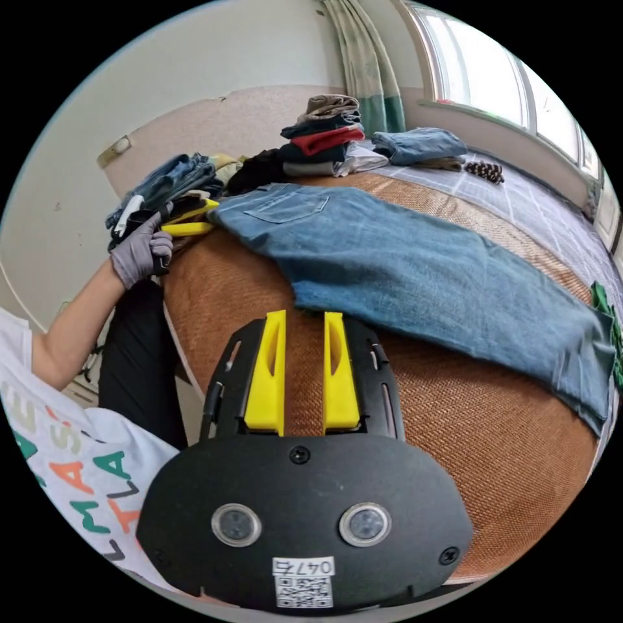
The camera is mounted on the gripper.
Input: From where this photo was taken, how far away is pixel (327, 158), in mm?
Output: 543
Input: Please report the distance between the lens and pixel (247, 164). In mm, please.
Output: 619
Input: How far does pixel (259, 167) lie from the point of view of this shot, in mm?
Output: 617
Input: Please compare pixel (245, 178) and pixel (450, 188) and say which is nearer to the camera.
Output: pixel (450, 188)
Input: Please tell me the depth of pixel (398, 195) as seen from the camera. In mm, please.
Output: 440
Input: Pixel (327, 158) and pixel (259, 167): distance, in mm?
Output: 301
